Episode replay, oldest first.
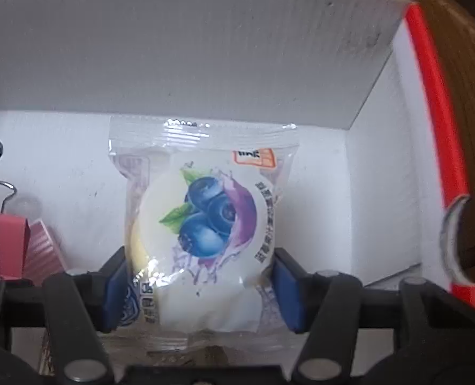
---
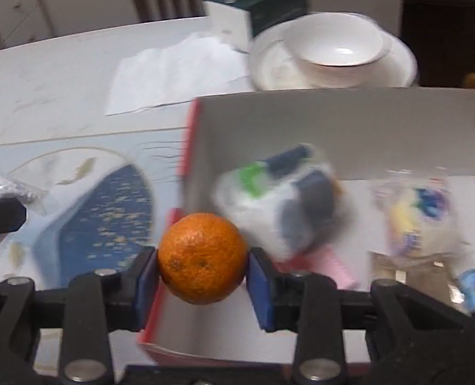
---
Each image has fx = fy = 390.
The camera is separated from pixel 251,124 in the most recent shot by 0.342 m.
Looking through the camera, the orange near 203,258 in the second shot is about 0.134 m away.
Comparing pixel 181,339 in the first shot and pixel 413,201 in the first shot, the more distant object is pixel 413,201 in the first shot.
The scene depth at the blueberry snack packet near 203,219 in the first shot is 0.127 m.
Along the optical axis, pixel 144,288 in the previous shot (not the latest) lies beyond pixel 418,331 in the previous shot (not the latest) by 0.050 m.
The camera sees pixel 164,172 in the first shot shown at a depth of 0.137 m.
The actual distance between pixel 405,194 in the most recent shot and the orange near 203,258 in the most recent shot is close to 0.240 m.
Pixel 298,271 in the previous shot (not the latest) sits 0.114 m from the camera.
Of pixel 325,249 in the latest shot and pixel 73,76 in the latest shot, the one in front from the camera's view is pixel 325,249 in the latest shot.
